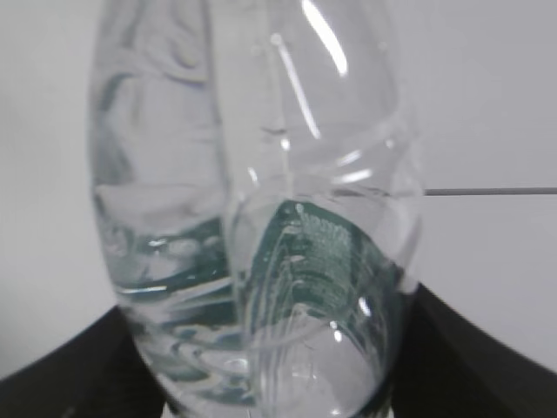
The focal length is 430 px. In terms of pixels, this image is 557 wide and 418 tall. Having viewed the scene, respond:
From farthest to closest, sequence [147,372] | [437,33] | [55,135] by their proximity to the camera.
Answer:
[55,135], [437,33], [147,372]

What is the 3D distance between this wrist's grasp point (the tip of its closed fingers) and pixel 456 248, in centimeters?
18.6

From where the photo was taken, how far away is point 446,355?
76mm

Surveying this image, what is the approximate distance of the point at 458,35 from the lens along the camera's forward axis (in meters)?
0.250

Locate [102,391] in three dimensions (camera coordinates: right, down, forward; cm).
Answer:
(-2.8, 3.1, 6.7)

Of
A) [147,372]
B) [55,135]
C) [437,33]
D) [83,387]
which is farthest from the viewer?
[55,135]

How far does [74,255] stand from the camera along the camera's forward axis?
0.338 m

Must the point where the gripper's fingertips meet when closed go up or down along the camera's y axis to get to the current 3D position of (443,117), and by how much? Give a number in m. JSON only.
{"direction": "up", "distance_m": 0.071}

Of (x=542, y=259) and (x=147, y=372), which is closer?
(x=147, y=372)

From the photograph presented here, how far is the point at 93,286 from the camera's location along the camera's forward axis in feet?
1.219

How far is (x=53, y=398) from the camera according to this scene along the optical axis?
0.061 meters

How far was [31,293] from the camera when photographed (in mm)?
299

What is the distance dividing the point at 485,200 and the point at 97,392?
9.89 inches

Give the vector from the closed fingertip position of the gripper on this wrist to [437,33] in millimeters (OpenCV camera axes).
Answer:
(93, -118, 130)

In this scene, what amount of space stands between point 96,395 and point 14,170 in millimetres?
271

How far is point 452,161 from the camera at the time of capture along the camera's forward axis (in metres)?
0.263

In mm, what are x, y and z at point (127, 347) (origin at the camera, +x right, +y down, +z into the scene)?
(-28, 28, 79)

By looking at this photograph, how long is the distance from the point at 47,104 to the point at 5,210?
2.95 inches

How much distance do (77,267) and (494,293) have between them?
1.016 ft

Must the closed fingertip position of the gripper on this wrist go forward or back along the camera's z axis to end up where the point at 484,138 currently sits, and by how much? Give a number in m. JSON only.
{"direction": "forward", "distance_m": 0.138}

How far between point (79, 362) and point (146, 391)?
0.077ft

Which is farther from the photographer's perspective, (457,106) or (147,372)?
(457,106)

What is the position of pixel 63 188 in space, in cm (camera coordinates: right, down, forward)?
(-15.7, -0.3, 31.3)

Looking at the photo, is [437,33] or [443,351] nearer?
[443,351]

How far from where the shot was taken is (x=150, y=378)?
0.300 ft

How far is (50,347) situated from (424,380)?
0.313m

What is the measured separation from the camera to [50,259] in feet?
1.049
